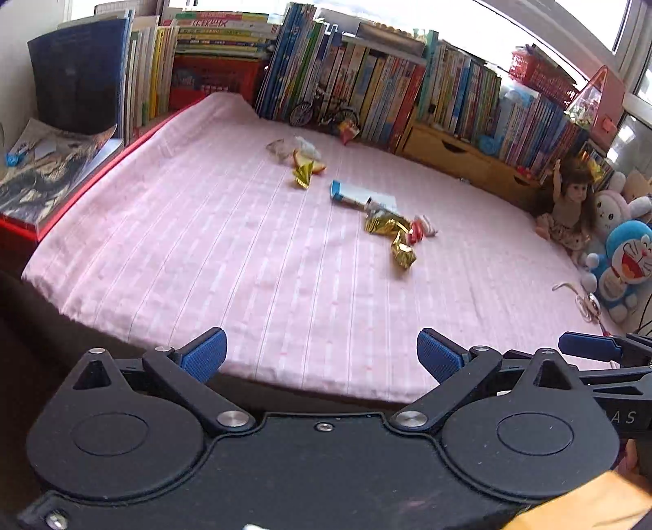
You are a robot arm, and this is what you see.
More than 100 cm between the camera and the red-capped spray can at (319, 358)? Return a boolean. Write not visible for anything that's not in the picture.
not visible

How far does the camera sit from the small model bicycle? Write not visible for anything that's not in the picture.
66.6 cm

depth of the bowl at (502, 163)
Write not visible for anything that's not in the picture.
not visible

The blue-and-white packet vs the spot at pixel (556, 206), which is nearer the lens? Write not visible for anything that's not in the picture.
the blue-and-white packet

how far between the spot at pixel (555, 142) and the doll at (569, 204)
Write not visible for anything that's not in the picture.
18.6 cm

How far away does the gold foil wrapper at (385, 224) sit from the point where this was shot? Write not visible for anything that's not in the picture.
44.0 cm

